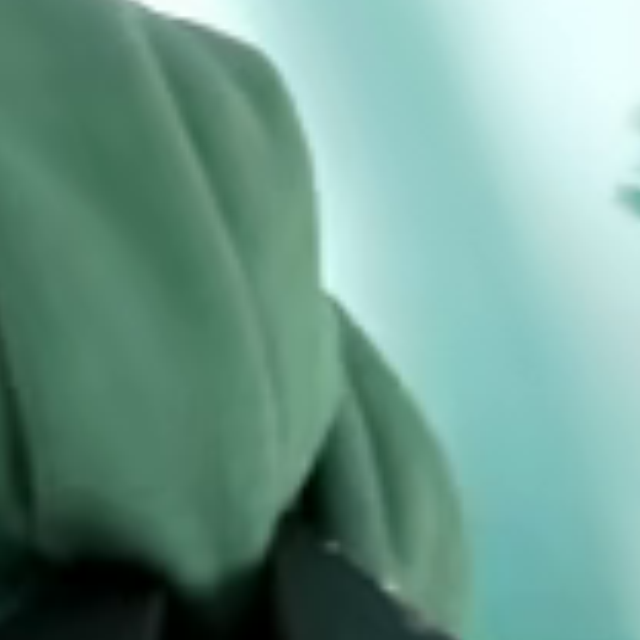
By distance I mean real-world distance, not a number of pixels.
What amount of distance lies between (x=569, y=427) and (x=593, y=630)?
0.262 ft

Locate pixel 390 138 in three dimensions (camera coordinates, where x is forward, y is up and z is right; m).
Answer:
(0.505, 0.062, 0.024)

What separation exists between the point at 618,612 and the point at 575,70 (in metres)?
0.21

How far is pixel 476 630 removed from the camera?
1.741 ft

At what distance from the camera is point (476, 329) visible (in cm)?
53.3

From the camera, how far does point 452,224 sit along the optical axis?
0.53 metres

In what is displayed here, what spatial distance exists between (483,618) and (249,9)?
231 mm

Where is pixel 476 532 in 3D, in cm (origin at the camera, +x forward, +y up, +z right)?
(53.2, -7.6, 5.6)

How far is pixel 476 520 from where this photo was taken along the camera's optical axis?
53.1 cm

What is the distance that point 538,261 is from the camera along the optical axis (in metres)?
0.56

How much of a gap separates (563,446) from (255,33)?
0.20 m

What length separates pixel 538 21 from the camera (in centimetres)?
55.8

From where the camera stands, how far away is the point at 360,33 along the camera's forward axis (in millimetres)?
497

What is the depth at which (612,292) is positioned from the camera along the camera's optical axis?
1.919 ft

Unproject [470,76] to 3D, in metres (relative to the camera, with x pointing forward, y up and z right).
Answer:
(0.533, 0.087, 0.054)

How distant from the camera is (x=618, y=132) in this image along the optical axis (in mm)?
589
